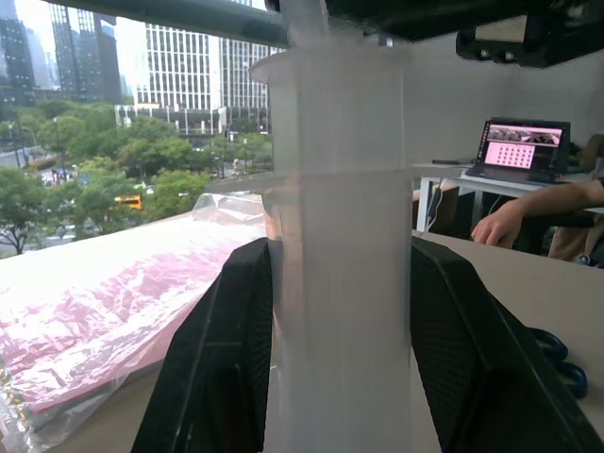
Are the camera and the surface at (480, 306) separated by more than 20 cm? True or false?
False

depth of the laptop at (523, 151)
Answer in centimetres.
105.2 cm

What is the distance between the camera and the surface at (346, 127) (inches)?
3.2 in

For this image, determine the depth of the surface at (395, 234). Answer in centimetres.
8.4 cm

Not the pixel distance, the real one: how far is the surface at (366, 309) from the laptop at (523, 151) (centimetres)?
117.0 cm

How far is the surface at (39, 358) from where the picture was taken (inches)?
10.9 in

